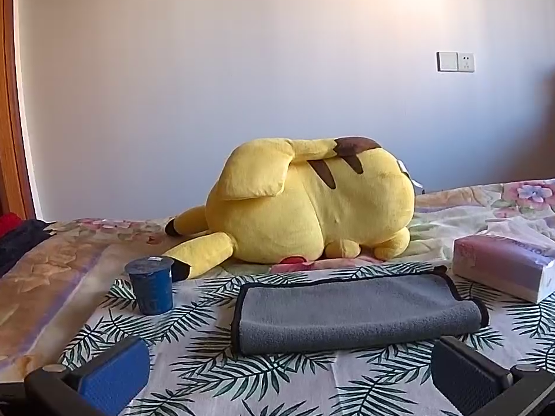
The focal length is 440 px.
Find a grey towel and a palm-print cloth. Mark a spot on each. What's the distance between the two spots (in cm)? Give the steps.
Grey towel: at (351, 315), depth: about 52.8 cm
Palm-print cloth: at (289, 412), depth: about 37.7 cm
Gap across the image: about 9.8 cm
Depth gap = 52.8 - 37.7 = 15.1 cm
Total distance = sqrt(gap across the image^2 + depth gap^2) = sqrt(9.8^2 + 15.1^2) = 18.0 cm
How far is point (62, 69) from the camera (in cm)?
164.0
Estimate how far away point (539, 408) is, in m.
0.077
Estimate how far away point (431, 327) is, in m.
0.472
